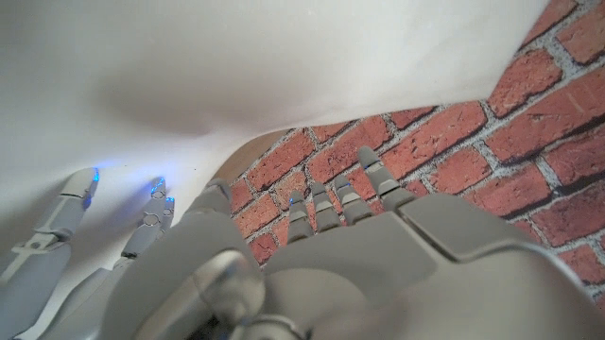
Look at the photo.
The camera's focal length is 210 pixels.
Depth reading at the spot at pixel <257, 232>? A rough figure will do.
=> ~520 mm
Let me know the depth of the spot at pixel <279, 212>. A rough figure will do.
=> ~492 mm
Is it more than 630 mm from the camera to the spot at pixel <313, 177>? Yes or no?
=> no
The spot at pixel <243, 231> or the spot at pixel <400, 147>, farther from camera?
=> the spot at pixel <243, 231>
Give me the range from the camera to the spot at pixel <439, 125>. A rough figure will do.
=> ~369 mm
Please tell me the depth of the spot at pixel <542, 237> as seen from the camera. A rough figure will do.
=> ~332 mm
Find the distance between the spot at pixel <243, 231> and the spot at pixel <279, 212>. A rough figure will do.
=> ~118 mm
